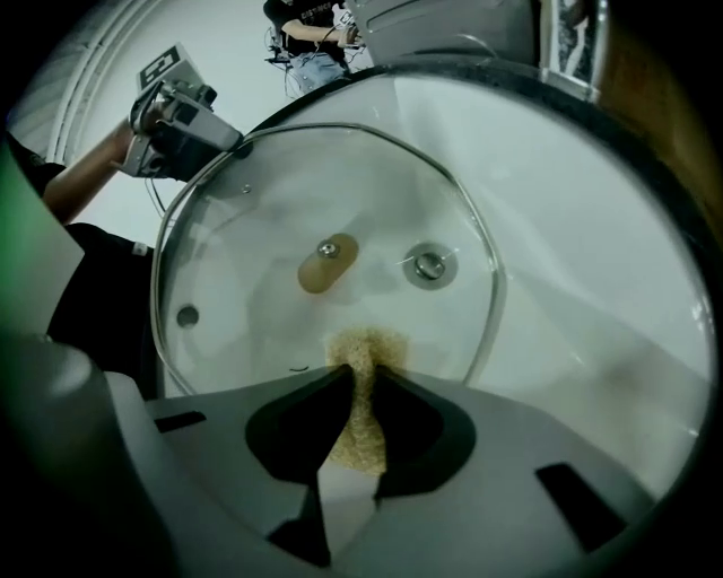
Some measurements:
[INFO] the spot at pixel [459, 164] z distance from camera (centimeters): 14.9
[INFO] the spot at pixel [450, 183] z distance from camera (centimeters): 17.7
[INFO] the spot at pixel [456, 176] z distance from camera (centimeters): 16.2
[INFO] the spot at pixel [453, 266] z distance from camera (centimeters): 17.5
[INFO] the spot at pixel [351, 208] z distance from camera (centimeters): 21.8
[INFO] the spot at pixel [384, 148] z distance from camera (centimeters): 20.8
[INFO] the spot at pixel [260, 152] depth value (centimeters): 19.0
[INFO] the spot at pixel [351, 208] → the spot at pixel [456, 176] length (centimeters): 13.6
